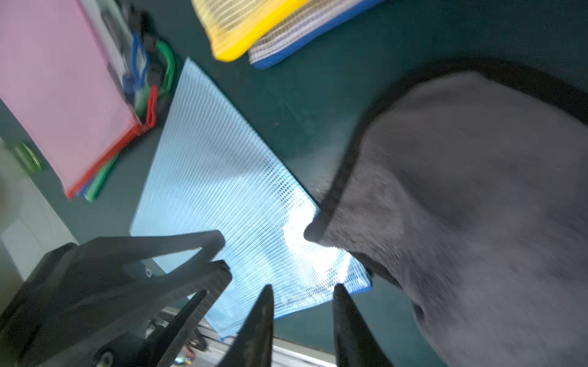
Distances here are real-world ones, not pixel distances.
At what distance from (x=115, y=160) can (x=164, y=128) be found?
13.5 centimetres

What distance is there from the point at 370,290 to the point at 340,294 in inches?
5.20

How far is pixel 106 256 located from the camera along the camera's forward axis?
9.3cm

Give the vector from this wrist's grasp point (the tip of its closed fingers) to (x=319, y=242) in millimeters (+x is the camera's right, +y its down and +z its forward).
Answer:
(14, -8, 62)

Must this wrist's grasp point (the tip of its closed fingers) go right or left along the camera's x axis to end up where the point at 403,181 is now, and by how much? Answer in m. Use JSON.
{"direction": "right", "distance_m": 0.058}

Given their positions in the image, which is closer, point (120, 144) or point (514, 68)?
point (514, 68)

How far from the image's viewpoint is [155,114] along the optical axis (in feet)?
0.711

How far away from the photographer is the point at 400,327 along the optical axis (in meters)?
0.196

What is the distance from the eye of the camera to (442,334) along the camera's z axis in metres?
0.115

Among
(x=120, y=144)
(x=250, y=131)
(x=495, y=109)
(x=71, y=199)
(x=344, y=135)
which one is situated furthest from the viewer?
(x=71, y=199)

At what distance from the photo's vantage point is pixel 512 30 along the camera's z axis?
98 millimetres

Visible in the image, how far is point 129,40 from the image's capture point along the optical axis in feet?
0.618

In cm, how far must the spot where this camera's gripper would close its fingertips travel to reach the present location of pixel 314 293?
14.7

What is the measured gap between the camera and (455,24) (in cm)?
10.5

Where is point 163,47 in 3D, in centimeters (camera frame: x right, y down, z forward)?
(-11.4, -10.9, 17.8)

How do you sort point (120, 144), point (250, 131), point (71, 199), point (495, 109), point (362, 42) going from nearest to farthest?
1. point (495, 109)
2. point (362, 42)
3. point (250, 131)
4. point (120, 144)
5. point (71, 199)

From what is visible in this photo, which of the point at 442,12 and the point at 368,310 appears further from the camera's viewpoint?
the point at 368,310

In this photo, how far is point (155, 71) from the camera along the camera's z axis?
0.190 m

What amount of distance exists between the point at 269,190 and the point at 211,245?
0.263 ft

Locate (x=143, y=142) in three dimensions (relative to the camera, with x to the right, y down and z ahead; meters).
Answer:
(-0.187, -0.046, 0.253)

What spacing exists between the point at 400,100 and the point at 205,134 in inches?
6.80

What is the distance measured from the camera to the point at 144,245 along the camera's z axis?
4.05 inches

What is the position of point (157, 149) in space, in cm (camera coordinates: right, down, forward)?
(-16.4, -3.6, 24.7)

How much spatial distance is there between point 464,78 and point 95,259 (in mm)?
194

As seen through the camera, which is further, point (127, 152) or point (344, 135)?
point (127, 152)

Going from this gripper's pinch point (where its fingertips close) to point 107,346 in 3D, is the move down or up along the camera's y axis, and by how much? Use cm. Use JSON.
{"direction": "down", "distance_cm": 2.5}

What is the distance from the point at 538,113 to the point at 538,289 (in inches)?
2.79
